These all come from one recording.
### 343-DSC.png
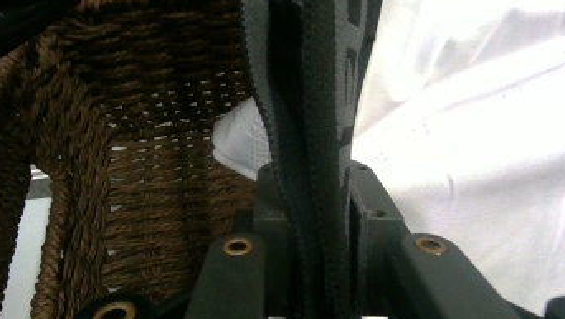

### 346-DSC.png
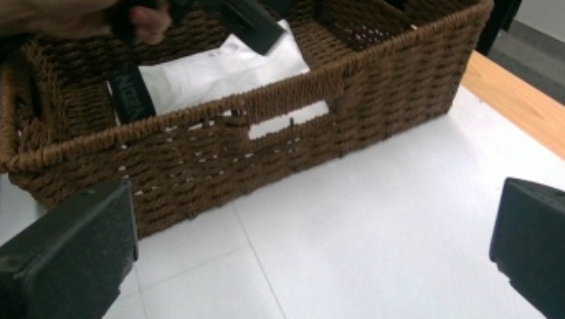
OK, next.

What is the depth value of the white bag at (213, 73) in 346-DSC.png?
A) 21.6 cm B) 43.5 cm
B
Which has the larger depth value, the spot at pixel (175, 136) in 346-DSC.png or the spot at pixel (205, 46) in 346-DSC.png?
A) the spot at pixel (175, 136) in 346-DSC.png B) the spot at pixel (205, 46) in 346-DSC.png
B
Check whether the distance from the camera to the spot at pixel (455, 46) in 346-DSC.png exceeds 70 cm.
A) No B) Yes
A
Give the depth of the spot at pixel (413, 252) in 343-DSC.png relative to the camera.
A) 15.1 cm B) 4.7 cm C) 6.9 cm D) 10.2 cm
C
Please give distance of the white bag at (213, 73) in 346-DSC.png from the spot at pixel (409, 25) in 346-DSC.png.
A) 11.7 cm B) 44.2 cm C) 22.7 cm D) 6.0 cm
C
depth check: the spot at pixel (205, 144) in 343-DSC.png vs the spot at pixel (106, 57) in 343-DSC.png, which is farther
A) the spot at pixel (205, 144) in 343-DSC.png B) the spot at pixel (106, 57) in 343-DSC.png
A
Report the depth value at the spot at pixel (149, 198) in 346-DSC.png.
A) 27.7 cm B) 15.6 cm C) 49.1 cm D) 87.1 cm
A
